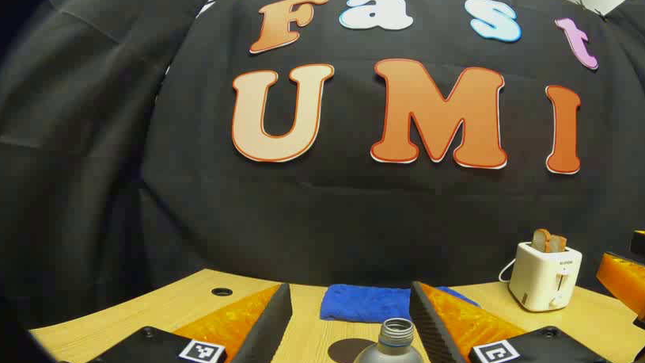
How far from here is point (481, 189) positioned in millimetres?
553

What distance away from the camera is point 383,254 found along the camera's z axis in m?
0.59

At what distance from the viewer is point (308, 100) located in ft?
2.08

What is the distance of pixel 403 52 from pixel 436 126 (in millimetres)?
257

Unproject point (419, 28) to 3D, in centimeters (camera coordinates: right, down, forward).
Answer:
(27.2, -51.1, 57.6)

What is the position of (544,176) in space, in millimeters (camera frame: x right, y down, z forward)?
(603, -15, 497)

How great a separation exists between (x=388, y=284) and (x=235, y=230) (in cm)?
44.9

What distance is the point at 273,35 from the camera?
0.69 metres

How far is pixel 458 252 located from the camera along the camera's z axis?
1.866 ft

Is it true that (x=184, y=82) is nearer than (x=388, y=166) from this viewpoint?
No

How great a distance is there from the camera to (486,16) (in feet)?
1.74

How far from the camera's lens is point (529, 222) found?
51.1cm

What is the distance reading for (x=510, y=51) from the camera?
0.53m

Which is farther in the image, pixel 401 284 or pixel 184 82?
pixel 184 82

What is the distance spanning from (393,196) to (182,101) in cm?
75.0

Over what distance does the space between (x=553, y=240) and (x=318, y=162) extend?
0.63 meters

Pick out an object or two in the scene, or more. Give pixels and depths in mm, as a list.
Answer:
- white toaster [544, 277]: 329 mm
- blue cloth [366, 303]: 431 mm

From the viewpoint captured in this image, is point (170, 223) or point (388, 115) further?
point (170, 223)
